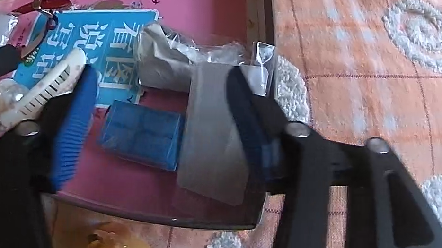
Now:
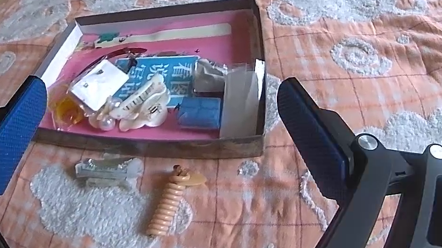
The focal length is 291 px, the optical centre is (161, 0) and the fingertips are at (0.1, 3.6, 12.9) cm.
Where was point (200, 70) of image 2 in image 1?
[149, 47]
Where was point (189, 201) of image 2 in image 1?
out of view
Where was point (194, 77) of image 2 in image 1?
[139, 58]
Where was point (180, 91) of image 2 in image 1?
[119, 77]
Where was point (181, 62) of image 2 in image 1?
[128, 21]
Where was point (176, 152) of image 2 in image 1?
[102, 200]
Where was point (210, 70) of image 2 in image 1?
[166, 50]
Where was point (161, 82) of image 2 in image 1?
[80, 65]
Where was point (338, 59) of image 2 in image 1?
[396, 35]
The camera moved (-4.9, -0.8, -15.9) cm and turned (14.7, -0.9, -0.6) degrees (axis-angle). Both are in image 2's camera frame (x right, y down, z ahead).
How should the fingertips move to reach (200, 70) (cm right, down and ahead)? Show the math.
Match in image 1: (149, 47)
Lens distortion: small
Corrected for the turn = (149, 47) rotated by (-14.7, 0.9, 0.6) degrees = (152, 129)
Parallax in y = 129 − 70 = 59 px
Pixels from centre = 129 − 0 = 129 px
Depth = (focal length × move down − pixels from centre × move ahead) / parallax = (291 × (-0.8) − 129 × (-15.9)) / 59 = (-232.8 − (-2051.1)) / 59 = 1818.3 / 59 = 30.8 cm
Right of the camera ≈ 4.2 cm
Down from the camera ≈ 7.6 cm
Offset = (right, down, depth) − fingertips = (4.2, 7.6, 30.8) − (0.1, 3.6, 12.9) = (4.1, 4.0, 17.9) cm
Between the fingers? no
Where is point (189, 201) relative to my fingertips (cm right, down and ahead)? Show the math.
Match in image 1: out of view, so can't triangulate
Estimated depth ≈ 21.9 cm
Right of the camera ≈ 2.5 cm
Down from the camera ≈ 18.5 cm
Offset = (right, down, depth) − fingertips = (2.5, 18.5, 21.9) − (0.1, 3.6, 12.9) = (2.4, 14.9, 9.0) cm
Between the fingers? no
